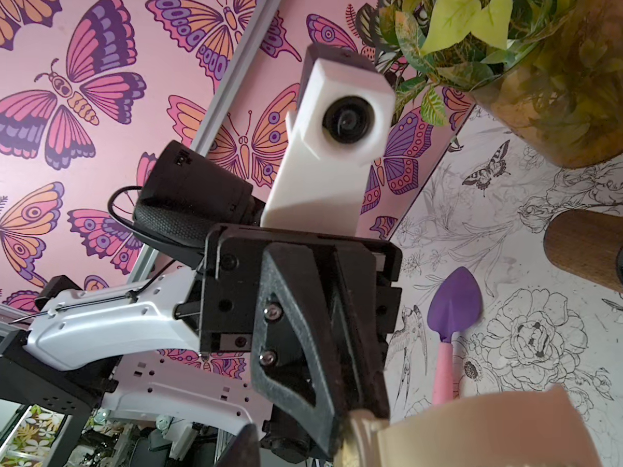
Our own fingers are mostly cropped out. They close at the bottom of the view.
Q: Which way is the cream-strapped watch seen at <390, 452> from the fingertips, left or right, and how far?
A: Looks like 1.1 cm right.
